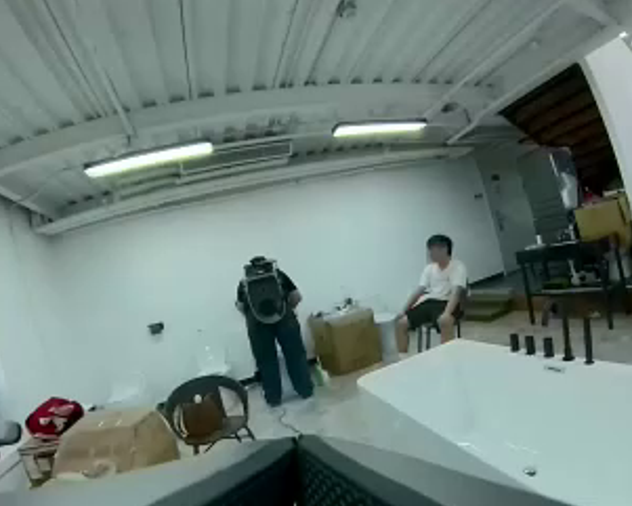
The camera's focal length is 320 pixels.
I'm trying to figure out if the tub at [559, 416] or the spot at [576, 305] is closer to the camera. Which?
It's the tub at [559, 416].
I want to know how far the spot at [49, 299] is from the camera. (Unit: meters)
Approximately 2.853 m.
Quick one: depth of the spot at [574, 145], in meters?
The camera is 3.572 m from the spot at [574, 145].
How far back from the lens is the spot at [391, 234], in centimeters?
437.5 cm.
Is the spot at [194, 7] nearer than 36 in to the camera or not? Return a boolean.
False
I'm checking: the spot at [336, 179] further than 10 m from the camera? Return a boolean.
False
